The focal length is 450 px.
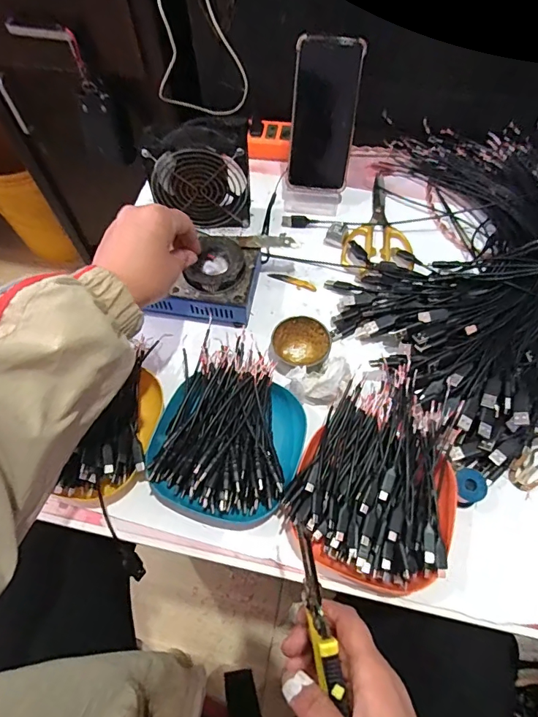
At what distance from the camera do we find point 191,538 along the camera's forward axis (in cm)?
40.9

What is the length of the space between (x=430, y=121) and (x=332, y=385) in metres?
0.421

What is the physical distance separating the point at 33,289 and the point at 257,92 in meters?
0.460

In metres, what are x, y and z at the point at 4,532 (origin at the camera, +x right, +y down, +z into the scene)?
(-0.167, 0.110, 0.281)

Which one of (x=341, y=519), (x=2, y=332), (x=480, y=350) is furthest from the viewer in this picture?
(x=480, y=350)

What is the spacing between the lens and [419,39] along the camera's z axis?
1.823 ft

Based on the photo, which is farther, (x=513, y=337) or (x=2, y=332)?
(x=513, y=337)

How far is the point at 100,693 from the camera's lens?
0.306m

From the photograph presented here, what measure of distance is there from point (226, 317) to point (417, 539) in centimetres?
28.6

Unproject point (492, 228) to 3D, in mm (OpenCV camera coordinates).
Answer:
(286, -167, 570)

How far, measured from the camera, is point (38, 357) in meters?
0.289

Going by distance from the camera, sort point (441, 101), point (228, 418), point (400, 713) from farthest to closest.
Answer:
1. point (441, 101)
2. point (228, 418)
3. point (400, 713)

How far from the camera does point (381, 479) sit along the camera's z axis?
0.375m

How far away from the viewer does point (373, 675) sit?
10.77 inches

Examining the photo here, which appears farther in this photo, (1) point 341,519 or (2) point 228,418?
(2) point 228,418

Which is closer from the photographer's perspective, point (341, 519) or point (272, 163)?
point (341, 519)

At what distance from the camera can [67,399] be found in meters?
0.306

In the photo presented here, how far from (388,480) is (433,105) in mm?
510

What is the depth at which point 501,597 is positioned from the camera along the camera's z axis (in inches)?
14.96

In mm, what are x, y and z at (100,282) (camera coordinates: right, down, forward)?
(-127, -57, 337)

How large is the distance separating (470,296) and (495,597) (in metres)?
0.291

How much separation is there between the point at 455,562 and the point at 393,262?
0.329 meters

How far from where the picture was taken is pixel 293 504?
1.248ft
